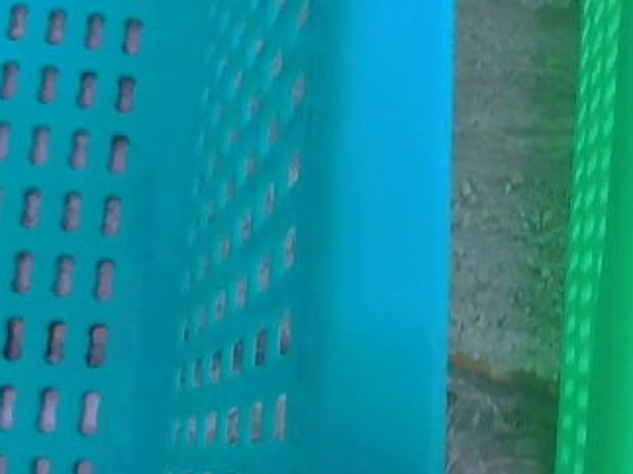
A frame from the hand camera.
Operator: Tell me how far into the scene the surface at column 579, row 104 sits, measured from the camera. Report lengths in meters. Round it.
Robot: Estimated at 0.20m.
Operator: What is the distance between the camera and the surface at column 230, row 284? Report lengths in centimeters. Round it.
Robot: About 12cm from the camera.
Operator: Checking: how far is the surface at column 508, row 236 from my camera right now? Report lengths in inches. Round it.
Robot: Its depth is about 8in.
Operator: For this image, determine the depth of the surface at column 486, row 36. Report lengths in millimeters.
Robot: Close to 209mm.
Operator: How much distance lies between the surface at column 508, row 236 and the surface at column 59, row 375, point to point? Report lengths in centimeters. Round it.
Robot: 11cm
